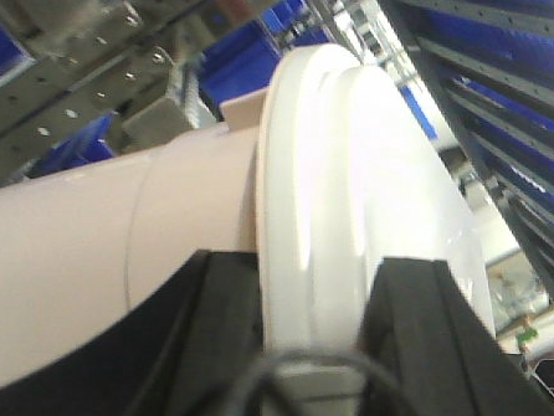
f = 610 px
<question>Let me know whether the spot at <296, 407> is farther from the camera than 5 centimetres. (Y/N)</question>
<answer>Y</answer>
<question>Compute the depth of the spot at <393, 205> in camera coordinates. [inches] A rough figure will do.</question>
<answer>5 inches</answer>
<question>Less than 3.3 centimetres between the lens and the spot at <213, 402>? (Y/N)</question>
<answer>N</answer>
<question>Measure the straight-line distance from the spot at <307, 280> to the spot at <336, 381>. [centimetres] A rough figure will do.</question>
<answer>2 centimetres</answer>
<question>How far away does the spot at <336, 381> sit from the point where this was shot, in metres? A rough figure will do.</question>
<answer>0.11 metres</answer>
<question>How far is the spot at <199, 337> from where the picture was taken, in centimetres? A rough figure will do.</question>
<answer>9 centimetres</answer>
